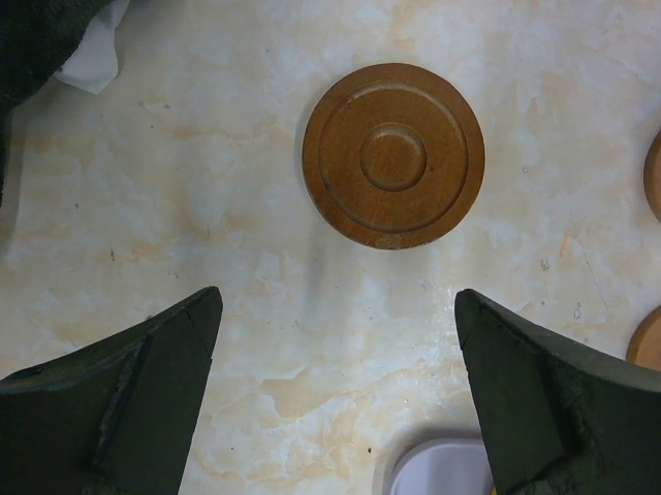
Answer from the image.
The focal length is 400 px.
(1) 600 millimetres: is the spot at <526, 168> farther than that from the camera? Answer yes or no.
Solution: no
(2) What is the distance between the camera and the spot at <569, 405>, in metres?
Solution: around 0.076 metres
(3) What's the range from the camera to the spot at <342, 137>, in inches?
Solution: around 9.3 inches
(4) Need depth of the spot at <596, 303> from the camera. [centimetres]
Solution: around 26.1 centimetres
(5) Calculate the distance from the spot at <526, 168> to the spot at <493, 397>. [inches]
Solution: around 7.3 inches
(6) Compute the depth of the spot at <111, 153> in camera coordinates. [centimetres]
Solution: around 23.0 centimetres
